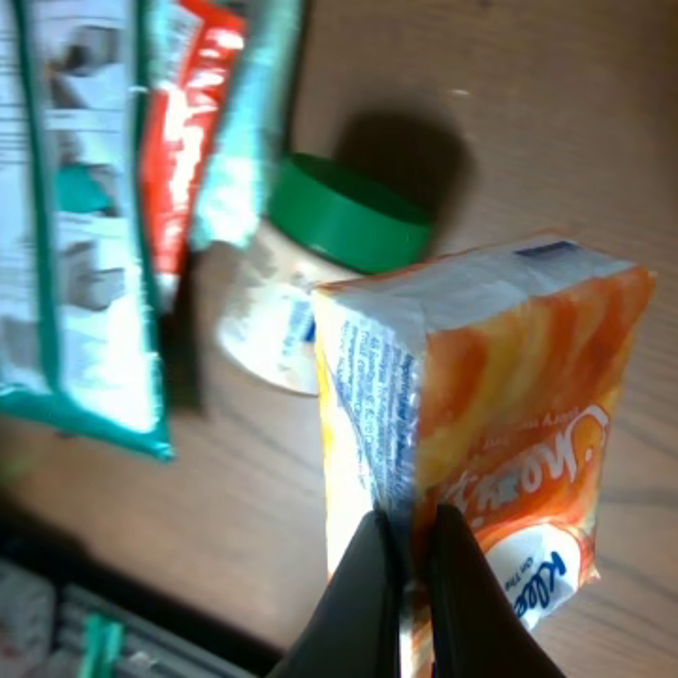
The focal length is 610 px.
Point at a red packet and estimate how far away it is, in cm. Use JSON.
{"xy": [191, 83], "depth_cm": 24.5}
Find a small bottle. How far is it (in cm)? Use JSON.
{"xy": [341, 232], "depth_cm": 22.0}
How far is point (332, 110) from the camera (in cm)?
27.5
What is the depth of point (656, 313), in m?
0.260
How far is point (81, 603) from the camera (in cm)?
37.7
